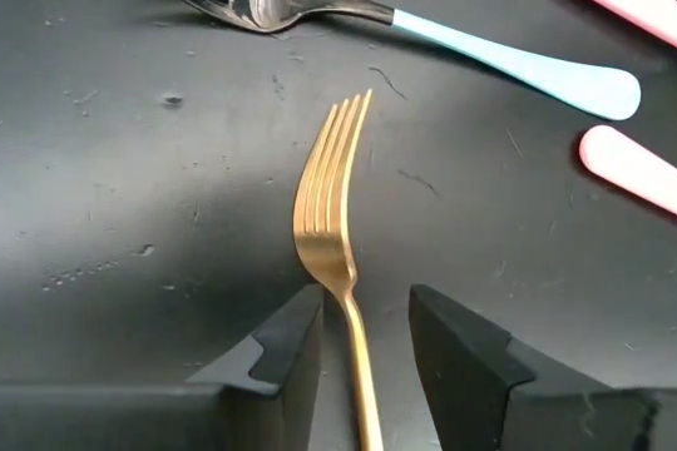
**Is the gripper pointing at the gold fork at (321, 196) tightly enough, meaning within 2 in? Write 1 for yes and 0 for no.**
1

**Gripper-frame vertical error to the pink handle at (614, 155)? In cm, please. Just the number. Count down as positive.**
-3.0

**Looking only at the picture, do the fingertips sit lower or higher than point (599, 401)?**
higher

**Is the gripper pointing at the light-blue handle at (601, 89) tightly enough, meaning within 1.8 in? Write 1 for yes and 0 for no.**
0

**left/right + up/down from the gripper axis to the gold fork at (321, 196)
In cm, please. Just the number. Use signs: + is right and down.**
(-1.2, -2.2)

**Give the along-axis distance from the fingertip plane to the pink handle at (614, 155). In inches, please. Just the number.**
2.2

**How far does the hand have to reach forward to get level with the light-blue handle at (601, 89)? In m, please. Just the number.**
0.067

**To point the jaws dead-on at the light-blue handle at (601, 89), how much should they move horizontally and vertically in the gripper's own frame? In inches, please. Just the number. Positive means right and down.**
(3.7, -2.1)

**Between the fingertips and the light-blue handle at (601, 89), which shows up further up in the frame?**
the light-blue handle at (601, 89)

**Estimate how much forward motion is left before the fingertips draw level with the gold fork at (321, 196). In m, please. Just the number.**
0.026

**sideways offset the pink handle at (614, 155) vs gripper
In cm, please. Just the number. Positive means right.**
9.8

